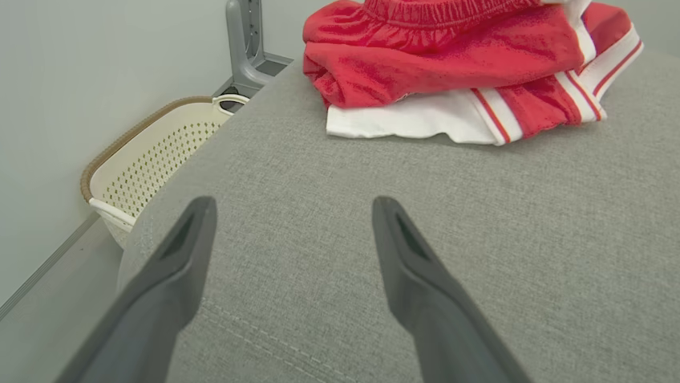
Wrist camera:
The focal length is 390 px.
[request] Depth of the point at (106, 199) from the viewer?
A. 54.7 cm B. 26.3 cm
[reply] A.
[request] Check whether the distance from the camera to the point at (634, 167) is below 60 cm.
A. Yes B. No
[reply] A.
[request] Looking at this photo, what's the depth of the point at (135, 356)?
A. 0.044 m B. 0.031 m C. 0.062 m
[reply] C.
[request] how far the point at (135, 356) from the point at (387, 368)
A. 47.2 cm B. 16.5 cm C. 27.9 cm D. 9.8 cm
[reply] B.
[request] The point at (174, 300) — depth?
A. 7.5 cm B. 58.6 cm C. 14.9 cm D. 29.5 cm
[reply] A.
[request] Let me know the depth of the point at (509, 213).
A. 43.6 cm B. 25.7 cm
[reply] B.
